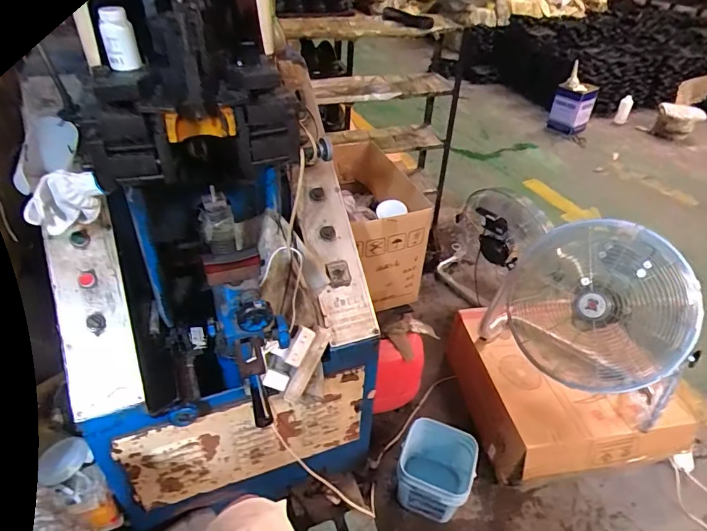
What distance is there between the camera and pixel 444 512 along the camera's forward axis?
1314 millimetres

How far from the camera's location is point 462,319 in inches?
67.13

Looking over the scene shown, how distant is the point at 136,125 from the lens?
783 mm

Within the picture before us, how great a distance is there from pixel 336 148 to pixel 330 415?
106.7 cm

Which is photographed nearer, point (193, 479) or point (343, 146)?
point (193, 479)

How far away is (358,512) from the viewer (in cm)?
129.6

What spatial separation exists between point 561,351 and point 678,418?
0.368m

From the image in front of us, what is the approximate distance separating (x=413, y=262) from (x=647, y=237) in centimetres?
69.3

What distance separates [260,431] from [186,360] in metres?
0.242

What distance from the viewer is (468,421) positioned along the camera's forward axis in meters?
1.646

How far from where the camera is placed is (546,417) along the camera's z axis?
1432mm

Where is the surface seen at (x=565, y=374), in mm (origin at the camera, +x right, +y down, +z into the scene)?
(702, 361, 1543)

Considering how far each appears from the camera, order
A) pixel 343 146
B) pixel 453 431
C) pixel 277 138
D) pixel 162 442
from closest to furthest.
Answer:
pixel 277 138, pixel 162 442, pixel 453 431, pixel 343 146

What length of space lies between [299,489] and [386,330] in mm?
546

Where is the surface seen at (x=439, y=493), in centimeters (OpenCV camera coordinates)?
(23.5, 62.1, 127.3)

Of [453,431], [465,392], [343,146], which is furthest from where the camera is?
[343,146]

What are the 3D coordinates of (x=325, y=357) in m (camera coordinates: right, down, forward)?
(-0.065, 0.212, 1.077)

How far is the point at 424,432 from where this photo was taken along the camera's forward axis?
145.0cm

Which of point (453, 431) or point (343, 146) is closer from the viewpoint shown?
point (453, 431)

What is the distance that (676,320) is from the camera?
136.6cm

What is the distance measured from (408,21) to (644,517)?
5.939 feet

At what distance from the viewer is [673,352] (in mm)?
1318
